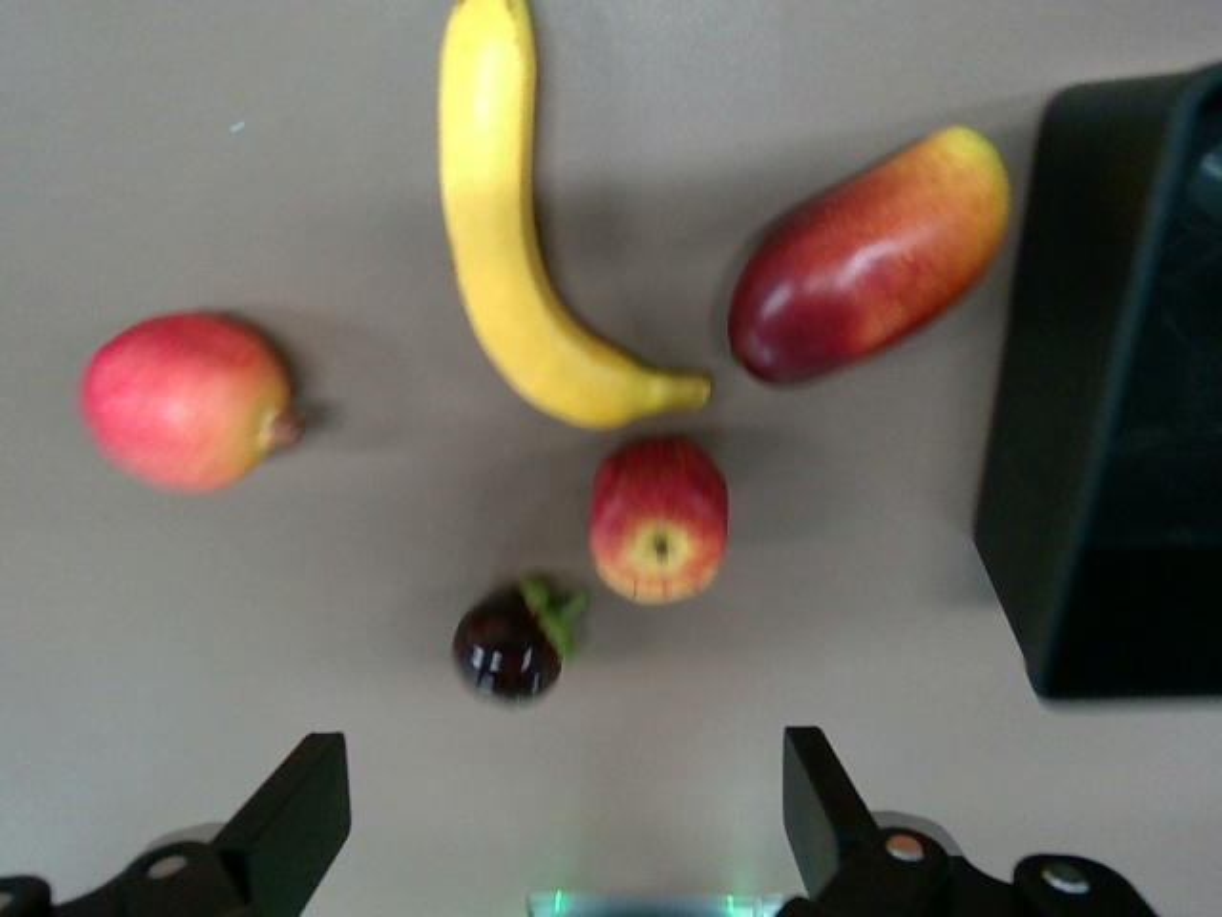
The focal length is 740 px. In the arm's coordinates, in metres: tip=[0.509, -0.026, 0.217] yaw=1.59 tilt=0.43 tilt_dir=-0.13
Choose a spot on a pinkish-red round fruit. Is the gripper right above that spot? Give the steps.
Pinkish-red round fruit: pixel (186, 400)
Where the gripper would land: (620, 394)
Gap right in the image: about -0.176 m
Gap up in the image: about 0.012 m
Image right, in the arm's axes = (cos(yaw), sin(yaw)) = (cos(1.59), sin(1.59)) = (-0.019, 1.000)
Image up, in the arm's axes = (-sin(yaw), cos(yaw)) = (-1.000, -0.019)
Move = gap right * image right + gap up * image up = -0.176 * (-0.019, 1.000) + 0.012 * (-1.000, -0.019) = (-0.009, -0.176) m
Target = tip + move = (0.509, -0.026) + (-0.009, -0.176) = (0.500, -0.202) m
Distance to move = sqrt((-0.009)^2 + (-0.176)^2) = 0.176 m
Lined up (within 0.02 m)? 0.176 >= 0.02, so no
